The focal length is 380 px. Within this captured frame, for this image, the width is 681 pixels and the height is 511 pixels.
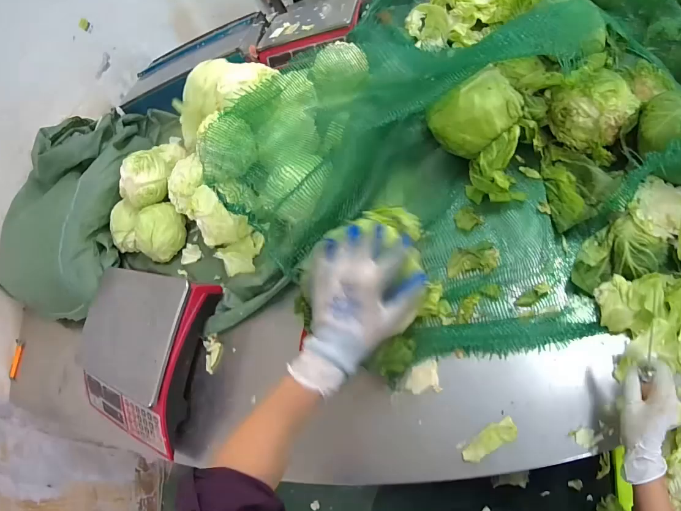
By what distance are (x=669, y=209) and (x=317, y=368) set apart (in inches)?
22.97

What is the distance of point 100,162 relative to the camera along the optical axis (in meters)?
0.828

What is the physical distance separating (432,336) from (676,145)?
1.514 feet

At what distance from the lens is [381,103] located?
593 mm

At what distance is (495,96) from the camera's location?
0.514 m

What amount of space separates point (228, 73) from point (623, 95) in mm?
736

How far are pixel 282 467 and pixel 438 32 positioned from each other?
3.265 ft

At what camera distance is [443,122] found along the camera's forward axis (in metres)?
0.556

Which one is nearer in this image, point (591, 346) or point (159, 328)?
point (591, 346)

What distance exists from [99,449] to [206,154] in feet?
4.991

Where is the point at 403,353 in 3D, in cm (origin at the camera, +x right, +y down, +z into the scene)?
(8.0, 13.1, 48.4)

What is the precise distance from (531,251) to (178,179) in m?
0.678

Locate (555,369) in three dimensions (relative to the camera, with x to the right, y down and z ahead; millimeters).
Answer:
(285, 162, 436)

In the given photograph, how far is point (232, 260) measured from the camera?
0.646 meters

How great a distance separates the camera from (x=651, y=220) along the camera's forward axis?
43.0cm

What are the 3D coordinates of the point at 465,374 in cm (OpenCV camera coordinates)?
(16.5, 16.5, 47.5)

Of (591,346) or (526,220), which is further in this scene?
(526,220)

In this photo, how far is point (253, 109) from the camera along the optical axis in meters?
0.658

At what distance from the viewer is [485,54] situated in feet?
1.543

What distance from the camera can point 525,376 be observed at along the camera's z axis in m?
0.447
